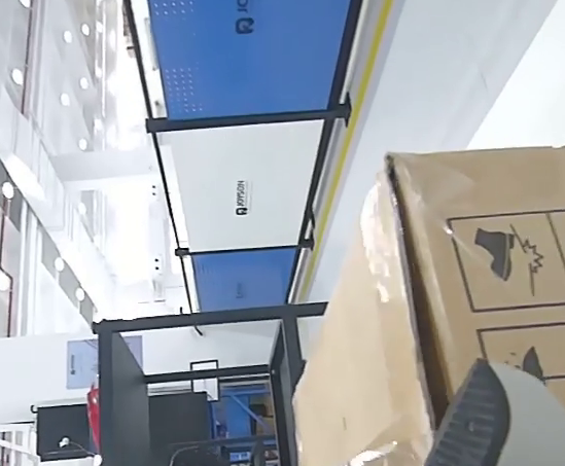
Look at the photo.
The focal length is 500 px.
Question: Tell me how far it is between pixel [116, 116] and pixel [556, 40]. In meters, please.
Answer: 6.34

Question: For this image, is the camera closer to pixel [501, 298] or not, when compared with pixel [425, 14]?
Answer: yes

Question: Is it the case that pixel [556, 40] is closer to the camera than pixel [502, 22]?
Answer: yes

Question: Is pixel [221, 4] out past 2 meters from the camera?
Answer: yes

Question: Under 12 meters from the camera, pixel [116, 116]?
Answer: yes

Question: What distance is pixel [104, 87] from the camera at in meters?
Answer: 6.29

